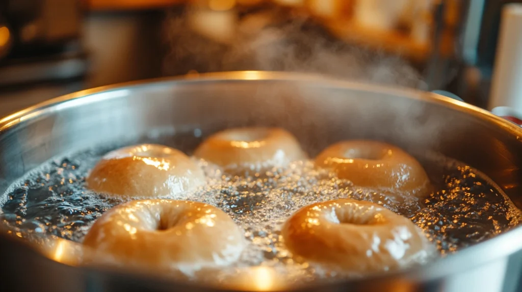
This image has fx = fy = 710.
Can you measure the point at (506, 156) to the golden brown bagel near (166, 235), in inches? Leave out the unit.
10.5
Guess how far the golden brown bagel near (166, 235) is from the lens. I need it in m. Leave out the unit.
0.442
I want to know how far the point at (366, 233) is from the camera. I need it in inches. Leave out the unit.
17.7
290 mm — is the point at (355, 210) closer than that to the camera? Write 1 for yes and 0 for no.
0
